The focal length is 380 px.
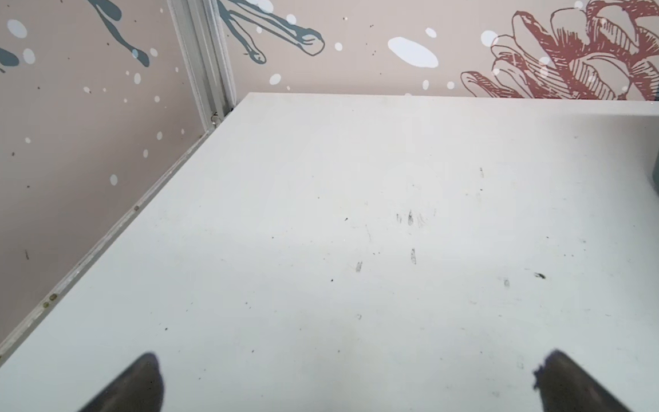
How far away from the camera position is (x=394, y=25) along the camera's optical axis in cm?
44.3

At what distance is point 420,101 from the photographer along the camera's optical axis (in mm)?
456

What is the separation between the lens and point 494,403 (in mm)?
206

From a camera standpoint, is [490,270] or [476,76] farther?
[476,76]

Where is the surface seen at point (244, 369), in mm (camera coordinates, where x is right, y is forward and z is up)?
(-48, 236, -84)

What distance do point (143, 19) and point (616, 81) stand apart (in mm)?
546

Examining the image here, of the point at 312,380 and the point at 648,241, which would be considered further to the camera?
the point at 648,241

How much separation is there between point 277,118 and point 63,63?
0.21 meters

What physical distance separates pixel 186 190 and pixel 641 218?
0.38 meters

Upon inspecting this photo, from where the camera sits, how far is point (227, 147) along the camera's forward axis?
0.42 meters

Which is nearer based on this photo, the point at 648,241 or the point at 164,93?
the point at 648,241

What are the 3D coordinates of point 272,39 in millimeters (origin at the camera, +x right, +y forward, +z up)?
(-75, 488, 205)

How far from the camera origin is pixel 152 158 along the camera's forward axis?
1.515 ft

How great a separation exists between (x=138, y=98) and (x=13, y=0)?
14.2 cm

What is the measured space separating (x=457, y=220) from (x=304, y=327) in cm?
14.0

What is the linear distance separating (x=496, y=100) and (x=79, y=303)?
43.8 cm

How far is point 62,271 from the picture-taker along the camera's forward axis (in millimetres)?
369

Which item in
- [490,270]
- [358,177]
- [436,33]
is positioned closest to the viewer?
[490,270]

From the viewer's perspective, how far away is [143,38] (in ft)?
1.39

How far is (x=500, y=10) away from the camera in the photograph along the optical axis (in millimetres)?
406

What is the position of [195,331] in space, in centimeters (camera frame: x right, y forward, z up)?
(-8.3, 25.8, -7.1)

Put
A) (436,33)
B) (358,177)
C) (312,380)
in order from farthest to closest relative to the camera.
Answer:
(436,33), (358,177), (312,380)

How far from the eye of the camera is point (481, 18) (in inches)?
16.36
